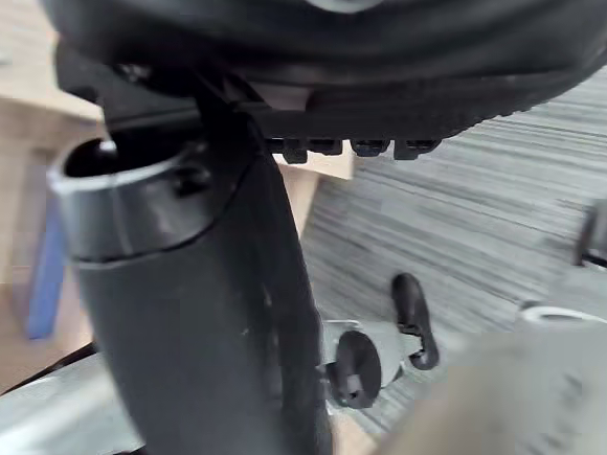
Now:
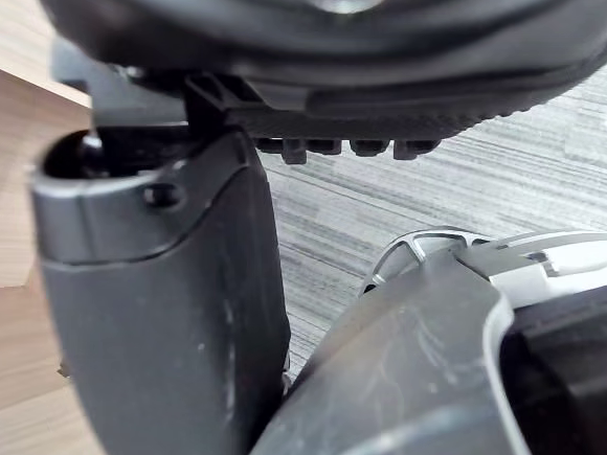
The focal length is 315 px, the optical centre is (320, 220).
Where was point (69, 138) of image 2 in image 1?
on the gripper
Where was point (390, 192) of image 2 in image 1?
[444, 185]
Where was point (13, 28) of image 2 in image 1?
hidden
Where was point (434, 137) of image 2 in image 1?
on the gripper
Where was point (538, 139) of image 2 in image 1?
[606, 116]
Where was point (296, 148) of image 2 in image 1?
on the gripper
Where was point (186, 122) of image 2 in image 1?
on the gripper
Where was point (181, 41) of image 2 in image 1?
on the gripper
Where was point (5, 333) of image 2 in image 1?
hidden
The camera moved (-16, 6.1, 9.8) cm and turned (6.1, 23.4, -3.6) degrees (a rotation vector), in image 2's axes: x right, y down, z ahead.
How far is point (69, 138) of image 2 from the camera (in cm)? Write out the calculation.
In image 1: it moves with the camera, so can't triangulate
Depth ≈ 5.9 cm
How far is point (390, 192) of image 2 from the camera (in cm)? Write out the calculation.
In image 1: (444, 185)
Lens distortion: small
With the camera's turn undone = (444, 185) rotated by (-6.1, -23.4, 3.6) degrees = (310, 224)
Shift in x = 310 - 390 = -80 px
Pixels from centre = 310 - 320 = -10 px
Depth = (focal length * move right - pixels from centre * move ahead) / shift = (315 * (-16) - (-10) * 9.8) / (-80) = (-5040 - (-98)) / (-80) = -4942 / (-80) = 61.8 cm
